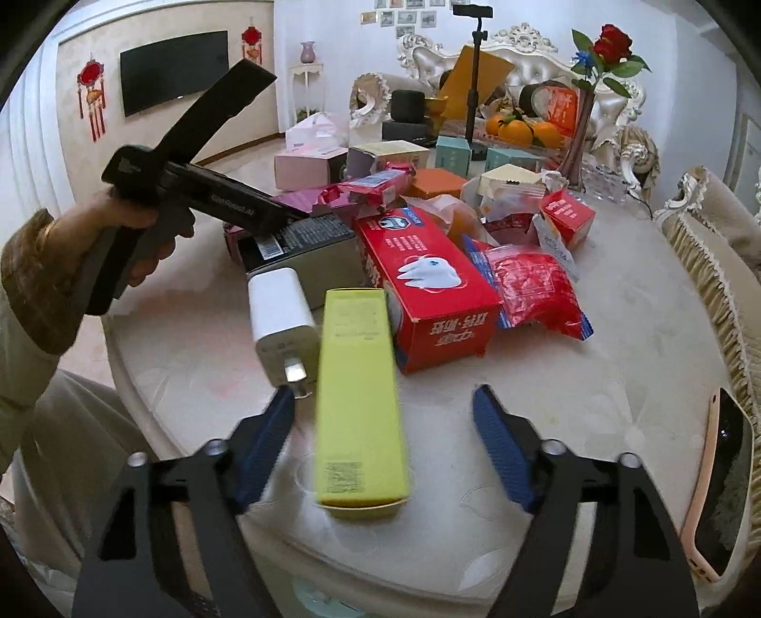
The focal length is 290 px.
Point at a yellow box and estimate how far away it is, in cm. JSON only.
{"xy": [360, 453], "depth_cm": 8.2}
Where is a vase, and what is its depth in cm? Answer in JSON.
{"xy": [569, 168], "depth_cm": 40.4}
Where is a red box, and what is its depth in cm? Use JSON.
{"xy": [445, 310], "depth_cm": 12.2}
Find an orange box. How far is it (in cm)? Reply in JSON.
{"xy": [432, 183], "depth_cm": 26.8}
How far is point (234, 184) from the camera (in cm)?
13.9
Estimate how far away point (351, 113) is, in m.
1.508
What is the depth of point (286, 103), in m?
2.771
